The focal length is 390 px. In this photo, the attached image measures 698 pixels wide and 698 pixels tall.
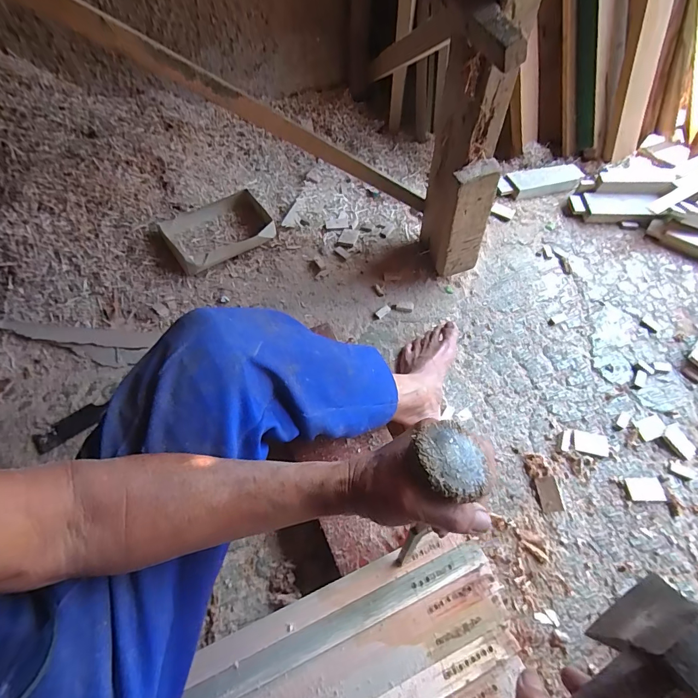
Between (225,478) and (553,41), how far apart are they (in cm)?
121.6

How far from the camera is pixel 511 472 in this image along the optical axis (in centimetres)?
66.7

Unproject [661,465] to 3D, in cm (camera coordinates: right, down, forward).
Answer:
(53.7, 20.0, 67.2)

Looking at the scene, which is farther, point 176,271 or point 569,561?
point 176,271

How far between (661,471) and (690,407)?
157 millimetres

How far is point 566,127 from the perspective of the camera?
1037mm

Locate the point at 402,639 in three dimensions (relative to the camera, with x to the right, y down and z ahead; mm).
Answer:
(59, 324, 435)

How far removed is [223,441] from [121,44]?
1.547ft

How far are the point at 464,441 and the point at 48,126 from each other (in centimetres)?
107.0

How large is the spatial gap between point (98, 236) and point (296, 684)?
0.860 m

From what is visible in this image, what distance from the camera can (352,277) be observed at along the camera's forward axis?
0.869 metres

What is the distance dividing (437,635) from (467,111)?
69.2 centimetres

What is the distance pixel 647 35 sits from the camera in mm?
913

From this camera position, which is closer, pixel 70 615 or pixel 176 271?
pixel 70 615

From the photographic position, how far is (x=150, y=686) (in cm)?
29.3

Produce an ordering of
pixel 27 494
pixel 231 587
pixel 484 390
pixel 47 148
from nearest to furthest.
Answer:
1. pixel 27 494
2. pixel 231 587
3. pixel 484 390
4. pixel 47 148

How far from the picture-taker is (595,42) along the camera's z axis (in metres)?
0.914

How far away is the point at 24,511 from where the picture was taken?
0.802ft

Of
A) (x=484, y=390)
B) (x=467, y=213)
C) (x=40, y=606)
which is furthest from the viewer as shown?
(x=484, y=390)

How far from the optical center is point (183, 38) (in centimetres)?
93.4

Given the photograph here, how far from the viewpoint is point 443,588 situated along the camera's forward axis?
462 mm

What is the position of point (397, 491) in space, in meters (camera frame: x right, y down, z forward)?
(0.034, 0.099, 0.272)

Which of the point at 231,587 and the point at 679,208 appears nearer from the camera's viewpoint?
the point at 231,587
